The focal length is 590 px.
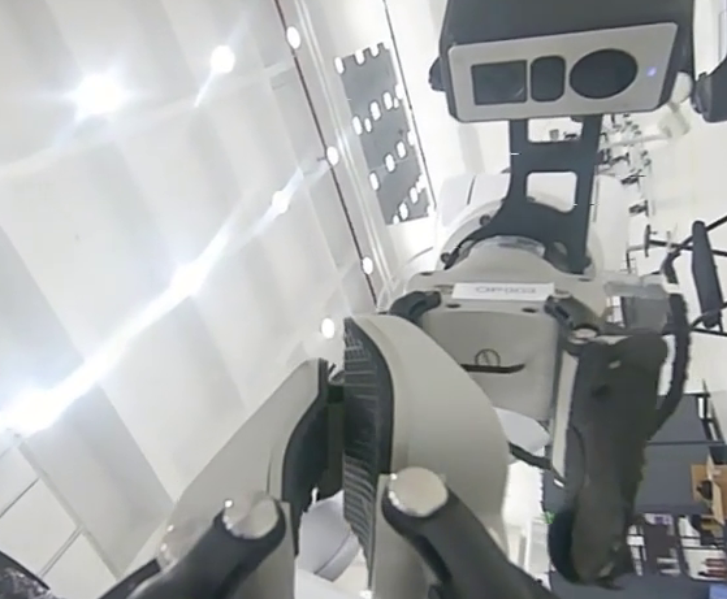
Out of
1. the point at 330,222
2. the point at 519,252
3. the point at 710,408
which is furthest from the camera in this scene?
the point at 330,222

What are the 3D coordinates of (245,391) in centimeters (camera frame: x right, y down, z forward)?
(-135.4, 107.8, 640.5)

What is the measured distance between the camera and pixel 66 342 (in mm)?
4960

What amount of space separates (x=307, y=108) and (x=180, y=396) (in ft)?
13.017

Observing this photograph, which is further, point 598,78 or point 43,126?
point 43,126

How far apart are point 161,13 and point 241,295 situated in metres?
2.952

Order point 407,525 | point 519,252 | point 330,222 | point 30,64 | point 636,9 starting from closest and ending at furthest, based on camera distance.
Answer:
point 407,525 < point 636,9 < point 519,252 < point 30,64 < point 330,222

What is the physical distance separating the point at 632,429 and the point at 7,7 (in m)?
6.195

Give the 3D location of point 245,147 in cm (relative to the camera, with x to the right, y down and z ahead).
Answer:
(-137.8, -168.1, 672.6)

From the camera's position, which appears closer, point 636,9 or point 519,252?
point 636,9

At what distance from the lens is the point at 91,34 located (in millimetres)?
5467

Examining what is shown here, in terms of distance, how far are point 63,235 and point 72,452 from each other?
1.936m

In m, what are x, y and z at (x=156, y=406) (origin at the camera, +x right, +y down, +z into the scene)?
(-2.050, 1.077, 5.511)

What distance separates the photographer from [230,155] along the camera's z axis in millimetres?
6555

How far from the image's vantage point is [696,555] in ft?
13.734

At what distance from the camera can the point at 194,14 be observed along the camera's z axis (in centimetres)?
636.7

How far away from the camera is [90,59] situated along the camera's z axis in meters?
5.422

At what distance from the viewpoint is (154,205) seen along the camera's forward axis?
5760 mm

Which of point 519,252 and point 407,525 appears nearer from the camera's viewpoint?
point 407,525

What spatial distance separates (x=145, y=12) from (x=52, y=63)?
3.897ft

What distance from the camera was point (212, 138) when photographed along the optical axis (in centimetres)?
638.5

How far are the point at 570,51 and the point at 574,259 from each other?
9.6 cm

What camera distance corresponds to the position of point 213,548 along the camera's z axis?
0.078 meters
